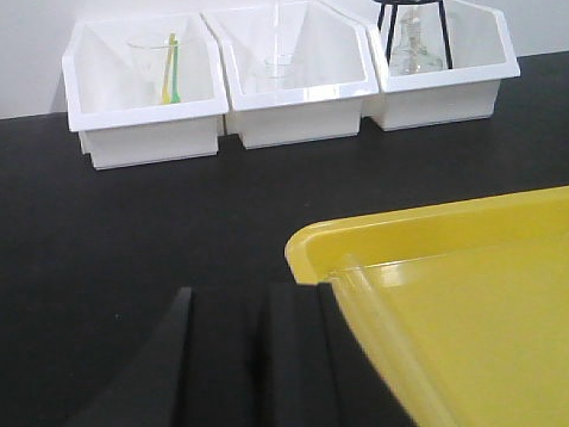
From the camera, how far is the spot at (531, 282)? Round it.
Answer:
0.42 m.
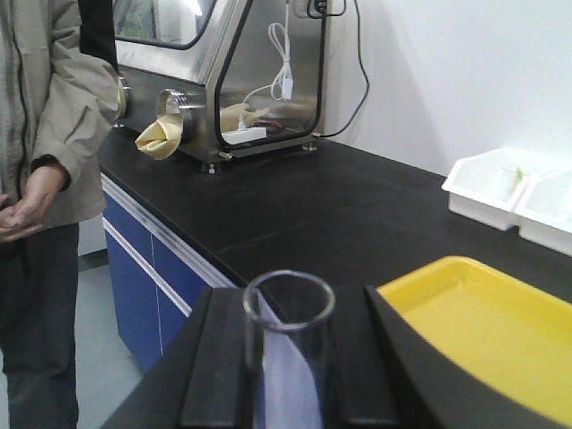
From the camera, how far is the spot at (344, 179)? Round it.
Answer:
1.21 m.
